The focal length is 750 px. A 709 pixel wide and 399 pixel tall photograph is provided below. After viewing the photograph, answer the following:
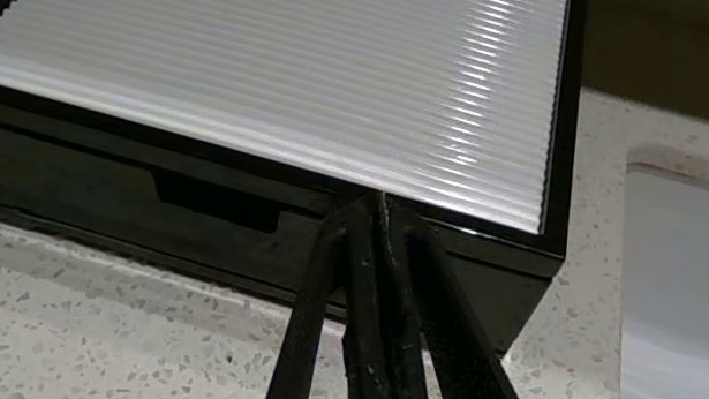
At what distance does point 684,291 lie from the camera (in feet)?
1.35

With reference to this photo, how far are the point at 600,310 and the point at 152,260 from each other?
176mm

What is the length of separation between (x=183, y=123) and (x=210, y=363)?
0.272 ft

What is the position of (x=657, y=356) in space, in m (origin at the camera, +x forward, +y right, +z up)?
(0.438, 0.177, -0.093)

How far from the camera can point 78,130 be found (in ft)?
0.76

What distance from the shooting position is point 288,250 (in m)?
0.25

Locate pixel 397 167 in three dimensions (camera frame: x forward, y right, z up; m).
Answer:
(0.238, 0.013, 0.009)

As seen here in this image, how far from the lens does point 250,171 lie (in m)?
0.23

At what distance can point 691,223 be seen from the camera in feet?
1.26

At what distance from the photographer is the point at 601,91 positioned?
39.4 centimetres

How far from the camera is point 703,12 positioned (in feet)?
1.42

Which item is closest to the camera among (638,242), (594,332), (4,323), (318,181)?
(318,181)

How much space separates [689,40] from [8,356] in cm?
38.0

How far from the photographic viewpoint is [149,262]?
279 mm

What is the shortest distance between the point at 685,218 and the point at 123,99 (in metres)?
0.28

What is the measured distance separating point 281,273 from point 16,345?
0.10m

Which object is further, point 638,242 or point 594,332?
point 638,242

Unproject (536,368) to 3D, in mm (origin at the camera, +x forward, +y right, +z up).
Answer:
(277, 67, -63)

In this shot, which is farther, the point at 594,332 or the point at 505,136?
the point at 594,332

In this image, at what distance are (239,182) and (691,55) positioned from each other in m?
0.30

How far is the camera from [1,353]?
24.4 centimetres

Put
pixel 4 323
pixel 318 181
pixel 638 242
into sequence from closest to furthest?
pixel 318 181, pixel 4 323, pixel 638 242

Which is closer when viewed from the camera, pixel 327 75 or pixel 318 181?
pixel 318 181
